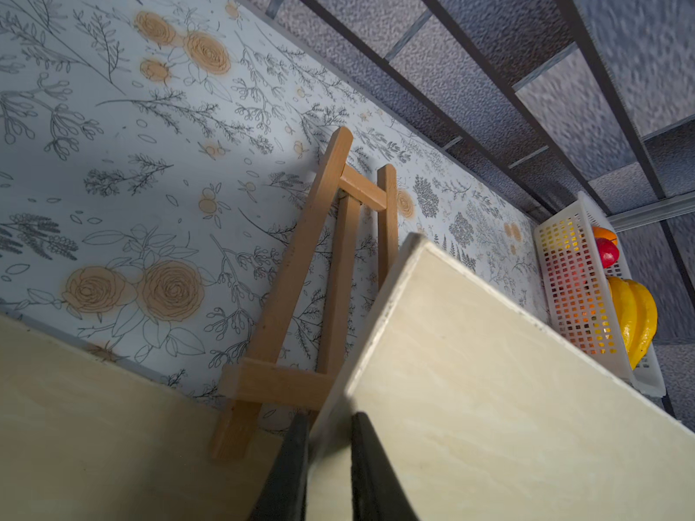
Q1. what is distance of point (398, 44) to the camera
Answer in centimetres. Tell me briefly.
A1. It's roughly 37.9 cm from the lens.

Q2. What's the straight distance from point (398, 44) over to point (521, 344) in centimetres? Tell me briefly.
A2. Straight line: 39.2 cm.

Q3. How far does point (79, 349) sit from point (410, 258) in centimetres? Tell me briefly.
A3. About 17.7 cm.

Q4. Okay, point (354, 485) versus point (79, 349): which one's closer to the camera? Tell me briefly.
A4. Point (354, 485) is closest.

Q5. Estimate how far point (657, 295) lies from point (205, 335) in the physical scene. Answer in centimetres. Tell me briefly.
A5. The distance is about 98.6 cm.

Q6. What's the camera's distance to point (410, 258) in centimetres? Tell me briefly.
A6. 9.2 cm or so.

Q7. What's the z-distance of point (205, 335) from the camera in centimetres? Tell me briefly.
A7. Estimated at 19.4 cm.

